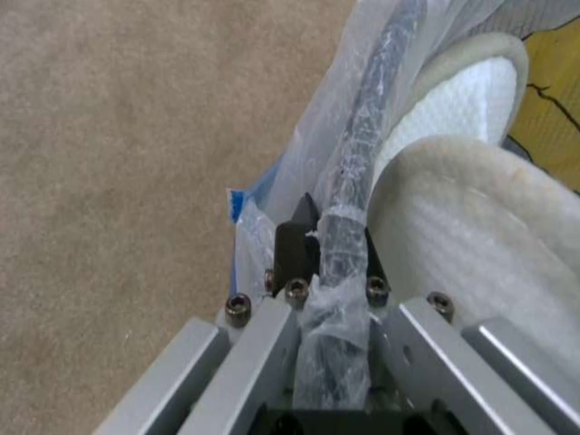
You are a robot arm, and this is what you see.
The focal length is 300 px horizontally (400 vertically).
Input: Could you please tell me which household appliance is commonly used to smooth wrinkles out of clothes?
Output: An iron
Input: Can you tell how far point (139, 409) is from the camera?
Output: 6.2 centimetres
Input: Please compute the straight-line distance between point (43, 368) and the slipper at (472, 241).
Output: 36.9 centimetres
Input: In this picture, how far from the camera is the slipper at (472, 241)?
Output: 12.8 centimetres
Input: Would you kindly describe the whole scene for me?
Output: A silver gripper with visible bolts reaches in from the bottom of the view, with a long plastic-wrapped item running up between its jaws. Plain beige carpet fills the left side, and a bit of bright blue shows at the edge of the plastic. On the right are two off-white, rounded items with quilted surfaces that look like slippers, and something yellow with dark lines is in the upper corner.
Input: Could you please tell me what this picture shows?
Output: It shows a metal gripper over a beige carpet, with a long, dark item wrapped in clear plastic between its jaws and two pale, rounded items that look like slippers beside it.
